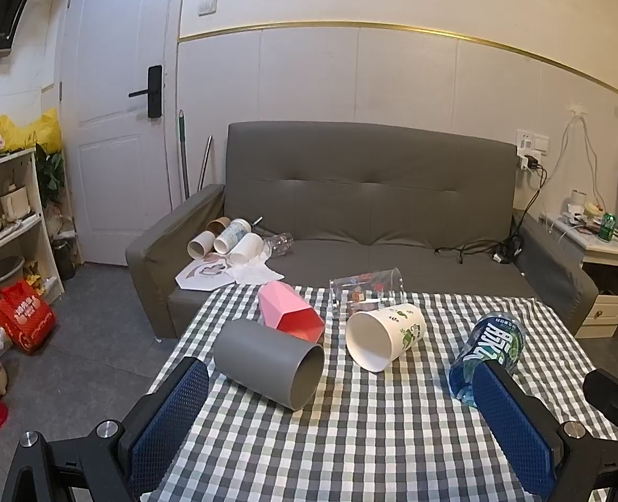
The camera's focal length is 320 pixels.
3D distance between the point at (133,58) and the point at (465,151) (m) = 1.578
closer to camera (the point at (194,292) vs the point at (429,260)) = point at (194,292)
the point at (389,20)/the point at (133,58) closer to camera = point at (389,20)
